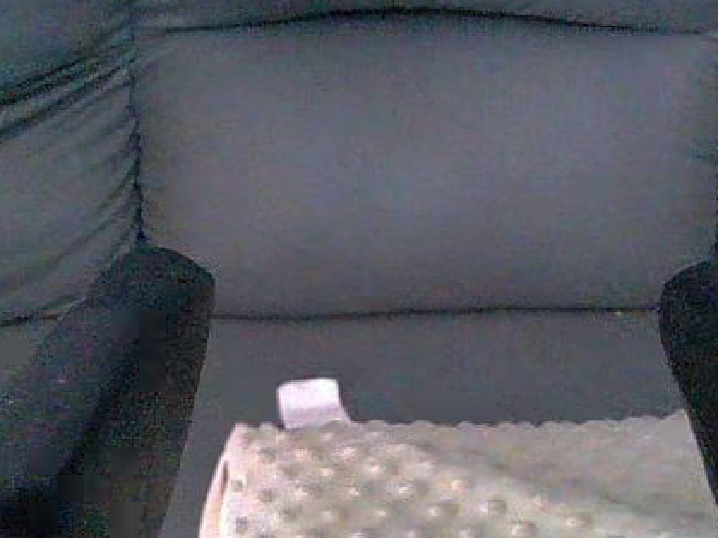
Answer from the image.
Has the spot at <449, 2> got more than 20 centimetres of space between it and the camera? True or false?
True
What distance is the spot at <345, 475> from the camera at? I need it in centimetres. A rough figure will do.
About 38 centimetres
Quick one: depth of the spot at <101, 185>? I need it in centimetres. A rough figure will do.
About 56 centimetres
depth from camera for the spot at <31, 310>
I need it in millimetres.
About 558 millimetres
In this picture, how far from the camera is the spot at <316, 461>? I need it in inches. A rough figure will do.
About 15 inches
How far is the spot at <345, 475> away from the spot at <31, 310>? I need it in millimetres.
About 319 millimetres
